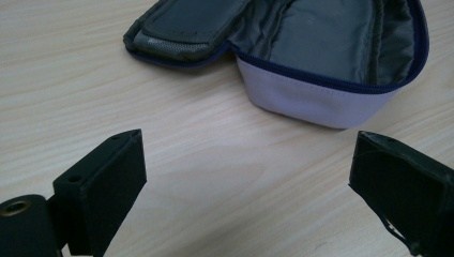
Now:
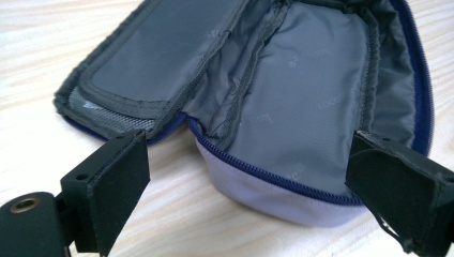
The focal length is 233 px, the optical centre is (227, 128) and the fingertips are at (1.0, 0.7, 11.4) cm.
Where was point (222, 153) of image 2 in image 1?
[262, 63]
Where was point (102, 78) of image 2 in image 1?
[161, 23]
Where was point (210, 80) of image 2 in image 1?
[246, 25]
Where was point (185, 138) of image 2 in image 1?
[226, 71]
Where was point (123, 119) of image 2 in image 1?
[182, 45]
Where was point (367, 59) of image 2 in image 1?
[373, 16]
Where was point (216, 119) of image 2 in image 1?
[252, 53]
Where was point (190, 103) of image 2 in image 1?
[233, 34]
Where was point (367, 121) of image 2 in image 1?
[375, 56]
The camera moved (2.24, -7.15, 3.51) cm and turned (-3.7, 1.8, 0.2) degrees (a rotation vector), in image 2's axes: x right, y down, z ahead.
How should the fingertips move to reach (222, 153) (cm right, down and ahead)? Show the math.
Same point in image 1: (262, 63)
Lens distortion: small
With the camera's turn undone = (262, 63) rotated by (3.7, -1.8, -0.2) degrees = (255, 47)
Parallax in y = 47 - 153 = -106 px
Pixels from centre = 47 - 128 = -81 px
Depth = (focal length × move down - pixels from centre × move ahead) / parallax = (233 × (-7.15) - (-81) × 3.51) / (-106) = (-1665.95 - (-284.31)) / (-106) = -1381.64 / (-106) = 13.0 cm
Right of the camera = (x - centre x) × depth / focal length = (222 - 227) × 13.0 / 233 = -0.3 cm
Down from the camera = (y - centre y) × depth / focal length = (153 - 128) × 13.0 / 233 = 1.4 cm
From the fingertips = (right, down, depth) - fingertips = (-0.3, 1.4, 13.0) - (1.0, 0.7, 11.4) = (-1.3, 0.7, 1.6) cm
Is that point where the fingertips would close? maybe
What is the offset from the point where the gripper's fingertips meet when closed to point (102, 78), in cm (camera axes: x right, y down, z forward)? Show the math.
Same point in image 1: (161, 23)
Lens distortion: small
With the camera's turn undone = (161, 23) rotated by (3.7, -1.8, -0.2) degrees = (150, 3)
Parallax in y = 3 - 78 = -75 px
Pixels from centre = 3 - 128 = -125 px
Depth = (focal length × move down - pixels from centre × move ahead) / parallax = (233 × (-7.15) - (-125) × 3.51) / (-75) = (-1665.95 - (-438.75)) / (-75) = -1227.2 / (-75) = 16.4 cm
Right of the camera = (x - centre x) × depth / focal length = (102 - 227) × 16.4 / 233 = -8.8 cm
Down from the camera = (y - centre y) × depth / focal length = (78 - 128) × 16.4 / 233 = -3.5 cm
From the fingertips = (right, down, depth) - fingertips = (-8.8, -3.5, 16.4) - (1.0, 0.7, 11.4) = (-9.8, -4.2, 5.0) cm
Is that point where the fingertips would close? no
